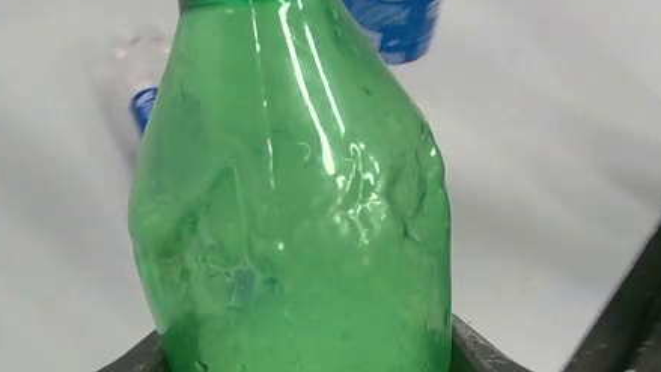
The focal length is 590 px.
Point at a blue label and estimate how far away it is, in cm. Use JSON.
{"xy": [399, 27], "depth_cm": 36.2}
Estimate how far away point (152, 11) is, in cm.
53.5
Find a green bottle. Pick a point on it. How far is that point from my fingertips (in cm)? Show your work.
Where the fingertips would meet: pixel (318, 327), depth ≈ 14.9 cm
Green bottle: pixel (292, 214), depth ≈ 9.4 cm
Forward = object depth - fingertip depth = 9.4 - 14.9 = -5.5 cm
Right of the fingertips ≈ -0.3 cm
Down from the fingertips ≈ -2.5 cm
Total distance = √(forward² + right² + down²) = √((-5.5)² + (-0.3)² + (-2.5)²) = 6.0 cm
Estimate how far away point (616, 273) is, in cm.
44.0
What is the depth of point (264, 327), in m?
0.100
